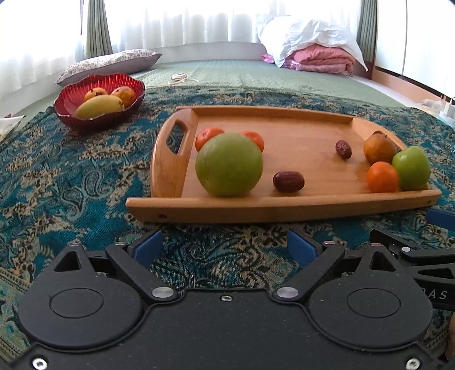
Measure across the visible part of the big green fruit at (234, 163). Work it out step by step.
True size ≈ 5.7 cm
Edges: (195, 161), (262, 165)
Apparent size = √((262 − 195)² + (165 − 161)²) = 67 px
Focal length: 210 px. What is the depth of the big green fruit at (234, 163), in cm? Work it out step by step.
Depth = focal length × true size ÷ apparent size = 210 × 5.7 ÷ 67 = 17.9 cm
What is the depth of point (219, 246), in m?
0.163
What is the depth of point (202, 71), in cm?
93.9
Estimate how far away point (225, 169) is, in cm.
16.9
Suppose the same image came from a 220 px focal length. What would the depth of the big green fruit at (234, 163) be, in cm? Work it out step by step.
Depth = focal length × true size ÷ apparent size = 220 × 5.7 ÷ 67 = 18.7 cm
